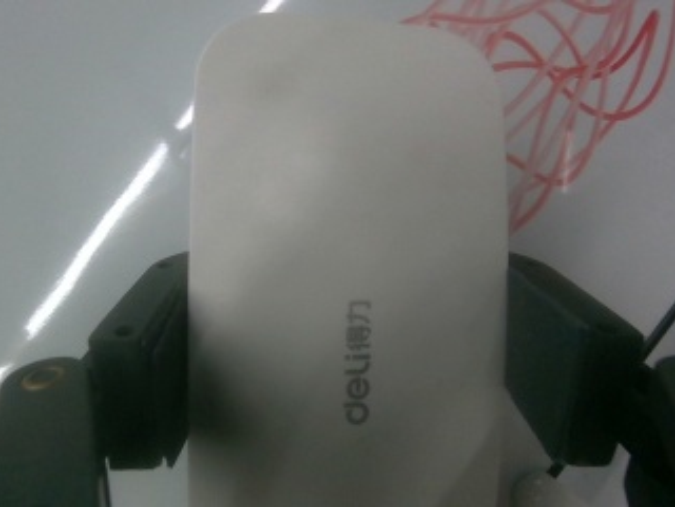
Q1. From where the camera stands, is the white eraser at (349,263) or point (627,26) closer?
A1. The white eraser at (349,263)

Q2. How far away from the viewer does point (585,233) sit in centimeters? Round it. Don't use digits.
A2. Thirteen centimetres

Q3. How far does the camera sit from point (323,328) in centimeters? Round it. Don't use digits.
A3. Eight centimetres

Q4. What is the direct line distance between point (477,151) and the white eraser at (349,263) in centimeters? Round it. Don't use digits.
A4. Three centimetres

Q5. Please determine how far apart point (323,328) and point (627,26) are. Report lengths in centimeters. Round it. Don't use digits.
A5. Twelve centimetres

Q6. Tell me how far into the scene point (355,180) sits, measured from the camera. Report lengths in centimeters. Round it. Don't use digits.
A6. Nine centimetres

